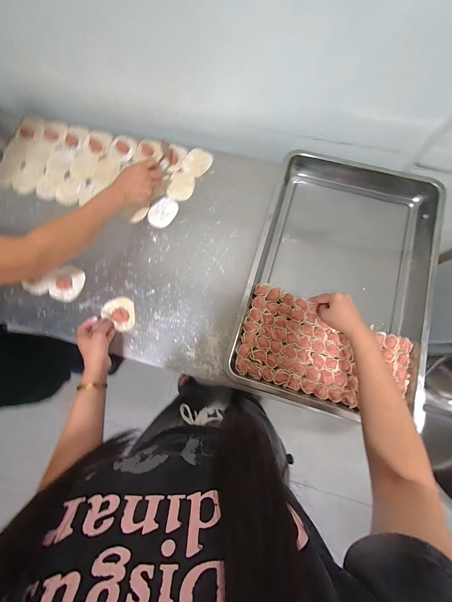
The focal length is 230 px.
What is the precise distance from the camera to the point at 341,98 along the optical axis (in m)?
0.623

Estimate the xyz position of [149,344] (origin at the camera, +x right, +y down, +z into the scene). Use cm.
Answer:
(-17.8, 10.1, 53.6)

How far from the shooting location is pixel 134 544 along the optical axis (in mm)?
160

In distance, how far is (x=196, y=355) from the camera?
52.7 centimetres

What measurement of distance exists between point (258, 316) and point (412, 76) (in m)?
0.726

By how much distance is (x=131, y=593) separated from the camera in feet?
0.448

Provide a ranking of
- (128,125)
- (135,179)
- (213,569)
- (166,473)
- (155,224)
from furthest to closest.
(128,125)
(155,224)
(135,179)
(166,473)
(213,569)

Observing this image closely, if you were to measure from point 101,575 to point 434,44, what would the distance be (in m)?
1.069

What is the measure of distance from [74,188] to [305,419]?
4.323 feet

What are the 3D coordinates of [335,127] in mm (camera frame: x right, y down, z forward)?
(312, -494, 651)

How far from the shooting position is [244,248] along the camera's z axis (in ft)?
1.907

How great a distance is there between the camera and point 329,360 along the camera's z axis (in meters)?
0.479

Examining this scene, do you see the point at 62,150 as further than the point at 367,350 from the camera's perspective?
Yes

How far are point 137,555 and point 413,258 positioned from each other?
2.270ft

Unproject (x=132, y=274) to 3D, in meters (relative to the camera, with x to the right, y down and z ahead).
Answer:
(-0.232, -0.067, 0.573)

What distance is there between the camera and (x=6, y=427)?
4.358ft

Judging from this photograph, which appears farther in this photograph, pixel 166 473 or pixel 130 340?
pixel 130 340

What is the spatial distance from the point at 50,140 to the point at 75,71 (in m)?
0.190

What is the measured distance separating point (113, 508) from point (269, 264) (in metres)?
0.503

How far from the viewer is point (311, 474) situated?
1032 millimetres

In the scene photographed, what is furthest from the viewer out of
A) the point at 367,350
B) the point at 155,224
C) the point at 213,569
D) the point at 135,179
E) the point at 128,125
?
the point at 128,125

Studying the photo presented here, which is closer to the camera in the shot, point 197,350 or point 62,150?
point 197,350

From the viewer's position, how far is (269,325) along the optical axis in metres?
0.504
